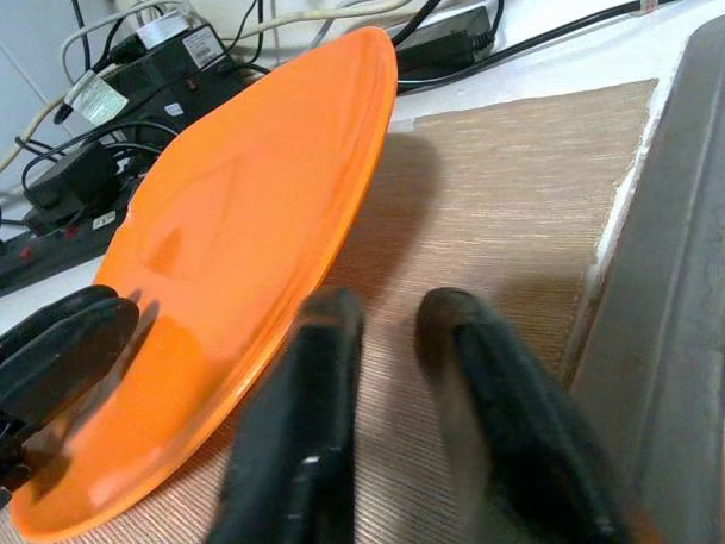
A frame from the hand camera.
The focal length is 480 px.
Query: distance from camera to the point at (70, 36) (cm)? No need to be exact. Reply in plain English.
Result: Estimated at 54 cm.
Query: Please estimate how far the point at (561, 244) lies from the point at (613, 51). I need it in cm. No need to be exact. Reply in plain English.
Result: Roughly 18 cm.
Query: camera distance: the point at (561, 244) less than the point at (613, 51)? True or false?
Result: True.
Query: Checking: how far is the point at (125, 391) from my camera right now (cm)? No need to be exact. Reply in plain English.
Result: Estimated at 21 cm.
